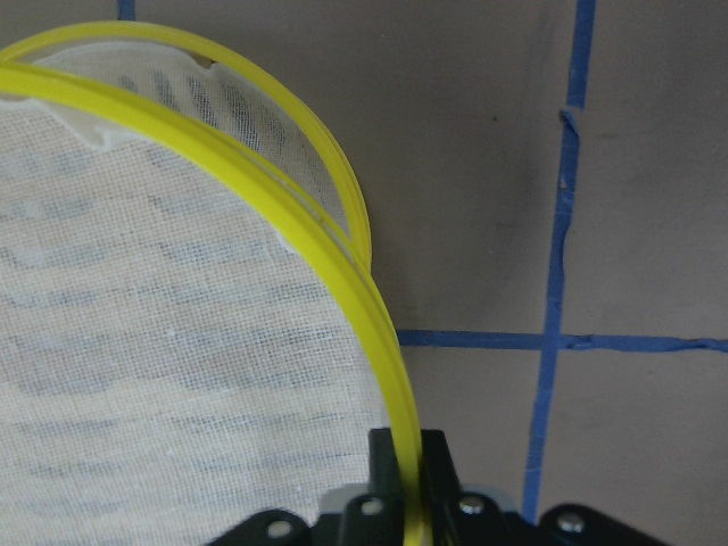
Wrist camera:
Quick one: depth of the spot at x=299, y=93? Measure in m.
roughly 0.285 m
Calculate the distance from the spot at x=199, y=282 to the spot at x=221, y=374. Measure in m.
roughly 0.029 m
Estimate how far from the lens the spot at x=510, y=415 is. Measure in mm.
roughly 323 mm
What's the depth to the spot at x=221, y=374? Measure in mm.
roughly 164 mm
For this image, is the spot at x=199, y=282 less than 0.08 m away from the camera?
no
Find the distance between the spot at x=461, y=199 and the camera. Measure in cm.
roughly 29.7 cm
